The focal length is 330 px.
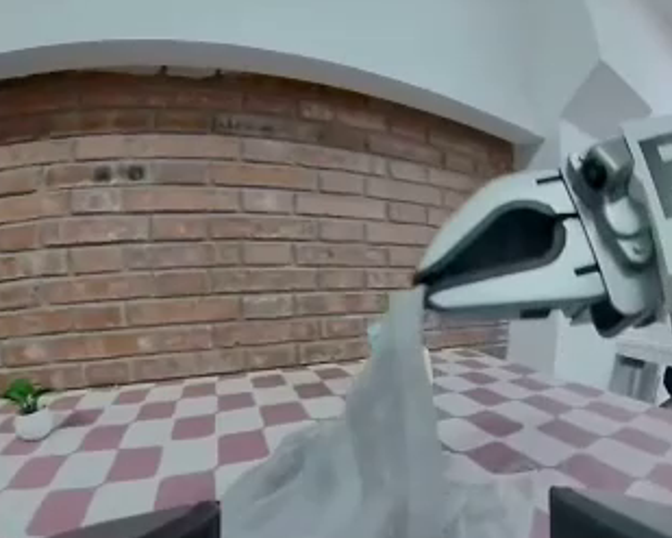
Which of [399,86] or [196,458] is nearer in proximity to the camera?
[196,458]

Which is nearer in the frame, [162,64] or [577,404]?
[577,404]

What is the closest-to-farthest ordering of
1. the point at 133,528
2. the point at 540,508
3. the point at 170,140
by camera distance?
the point at 133,528 → the point at 540,508 → the point at 170,140

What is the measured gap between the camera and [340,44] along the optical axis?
0.685 metres

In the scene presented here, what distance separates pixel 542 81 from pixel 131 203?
1.190 m

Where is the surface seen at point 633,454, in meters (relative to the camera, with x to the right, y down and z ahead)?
(0.377, 0.222, 0.269)

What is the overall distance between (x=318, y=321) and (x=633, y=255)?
711 millimetres

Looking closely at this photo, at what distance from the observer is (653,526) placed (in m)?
0.033

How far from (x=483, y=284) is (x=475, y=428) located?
34.8 centimetres

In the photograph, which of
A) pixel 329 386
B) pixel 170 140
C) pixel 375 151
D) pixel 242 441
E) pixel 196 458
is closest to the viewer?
pixel 196 458

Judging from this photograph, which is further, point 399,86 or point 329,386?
point 399,86

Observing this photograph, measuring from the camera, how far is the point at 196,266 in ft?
2.337

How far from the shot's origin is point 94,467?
32.6cm

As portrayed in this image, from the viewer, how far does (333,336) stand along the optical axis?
80.9cm

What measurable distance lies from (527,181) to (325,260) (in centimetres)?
64.4

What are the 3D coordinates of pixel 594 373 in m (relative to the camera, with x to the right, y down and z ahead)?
(0.913, 0.341, 0.902)

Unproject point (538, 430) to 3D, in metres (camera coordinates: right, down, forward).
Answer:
(0.291, 0.226, 0.378)

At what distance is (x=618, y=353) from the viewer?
978 mm

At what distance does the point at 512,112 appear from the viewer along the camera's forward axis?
2.830 feet

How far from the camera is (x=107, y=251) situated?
65.1 cm

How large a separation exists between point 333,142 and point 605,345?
112.8 centimetres

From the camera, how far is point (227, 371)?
0.721 metres

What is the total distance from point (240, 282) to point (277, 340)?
0.160 m
